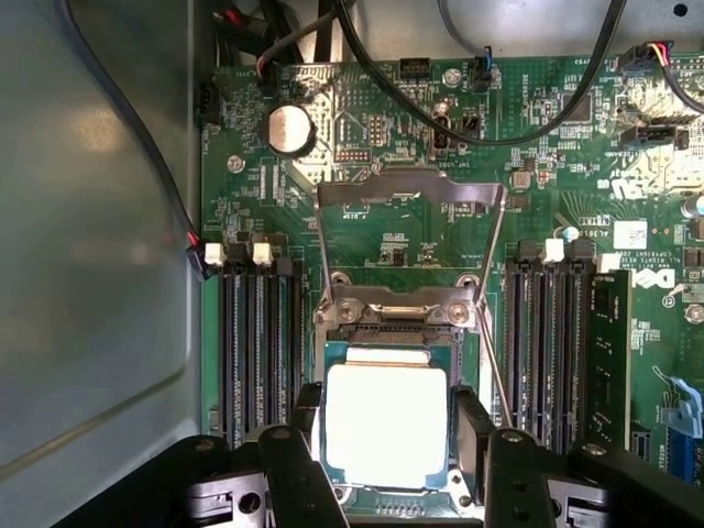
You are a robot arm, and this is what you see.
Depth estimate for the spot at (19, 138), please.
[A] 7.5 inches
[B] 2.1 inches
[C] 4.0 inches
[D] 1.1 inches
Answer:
[C] 4.0 inches
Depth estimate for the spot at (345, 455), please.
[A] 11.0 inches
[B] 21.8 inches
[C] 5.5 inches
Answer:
[C] 5.5 inches
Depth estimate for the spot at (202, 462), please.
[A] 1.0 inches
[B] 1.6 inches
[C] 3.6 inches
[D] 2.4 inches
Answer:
[C] 3.6 inches
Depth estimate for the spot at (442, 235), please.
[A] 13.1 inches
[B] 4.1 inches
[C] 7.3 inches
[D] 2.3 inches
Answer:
[C] 7.3 inches
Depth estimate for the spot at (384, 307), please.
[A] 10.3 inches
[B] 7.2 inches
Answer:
[B] 7.2 inches
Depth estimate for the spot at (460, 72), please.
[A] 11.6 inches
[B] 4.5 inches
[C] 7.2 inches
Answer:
[C] 7.2 inches
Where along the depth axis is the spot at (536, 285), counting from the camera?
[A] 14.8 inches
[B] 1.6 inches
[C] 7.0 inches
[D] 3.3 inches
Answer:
[C] 7.0 inches
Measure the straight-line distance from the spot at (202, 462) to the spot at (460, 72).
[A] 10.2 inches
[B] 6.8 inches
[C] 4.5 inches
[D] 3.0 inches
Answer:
[B] 6.8 inches
